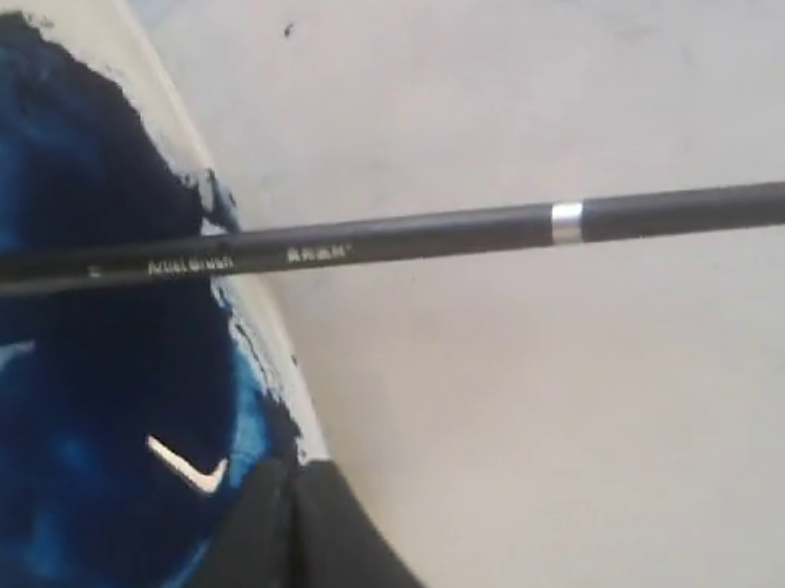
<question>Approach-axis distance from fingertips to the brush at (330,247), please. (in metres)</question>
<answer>0.091</answer>
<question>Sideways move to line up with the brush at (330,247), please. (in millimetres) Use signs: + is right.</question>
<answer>12</answer>
